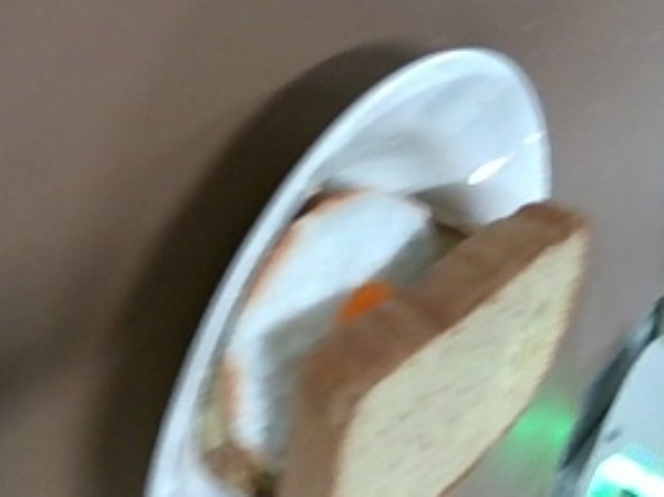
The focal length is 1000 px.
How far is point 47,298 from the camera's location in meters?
0.237

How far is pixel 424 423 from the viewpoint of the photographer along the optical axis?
0.303m

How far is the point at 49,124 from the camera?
0.714 feet

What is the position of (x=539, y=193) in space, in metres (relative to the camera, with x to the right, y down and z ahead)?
(0.079, -0.022, 0.390)

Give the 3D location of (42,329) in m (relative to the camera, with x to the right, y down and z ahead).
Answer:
(-0.071, 0.019, 0.238)

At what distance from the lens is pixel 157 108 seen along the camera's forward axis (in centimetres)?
24.5

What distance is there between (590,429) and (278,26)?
0.574 m

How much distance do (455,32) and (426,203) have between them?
69 millimetres

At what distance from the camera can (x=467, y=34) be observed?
37.7 cm

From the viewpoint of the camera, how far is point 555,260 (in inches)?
12.83

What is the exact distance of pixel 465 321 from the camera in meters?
0.286

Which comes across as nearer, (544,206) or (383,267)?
(383,267)

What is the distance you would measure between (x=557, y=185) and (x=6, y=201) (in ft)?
1.176

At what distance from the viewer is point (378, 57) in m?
0.327

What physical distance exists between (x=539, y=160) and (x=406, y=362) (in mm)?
141

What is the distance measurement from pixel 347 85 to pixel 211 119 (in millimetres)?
66

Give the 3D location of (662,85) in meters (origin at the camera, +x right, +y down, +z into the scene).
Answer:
(0.202, -0.101, 0.622)

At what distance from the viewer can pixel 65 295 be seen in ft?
0.792

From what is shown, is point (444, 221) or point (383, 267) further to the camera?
point (444, 221)

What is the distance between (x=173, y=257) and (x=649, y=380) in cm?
57.9
